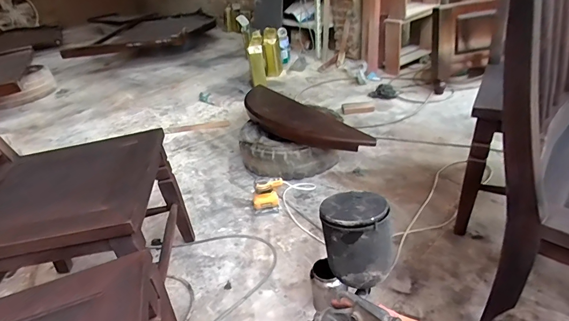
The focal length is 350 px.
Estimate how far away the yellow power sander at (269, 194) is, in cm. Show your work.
Opposite edges: (268, 177), (268, 212)
True size: about 14.7 cm
Size in pixels = 212 - 177 = 35 px
Distance from the camera = focal length * true size / size in pixels = 350 * 14.7 / 35 = 147.0 cm
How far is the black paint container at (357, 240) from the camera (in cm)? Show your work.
Opposite edges: (359, 191), (359, 289)
True size: about 11.4 cm
Size in pixels = 289 - 191 = 98 px
Distance from the camera = focal length * true size / size in pixels = 350 * 11.4 / 98 = 40.7 cm
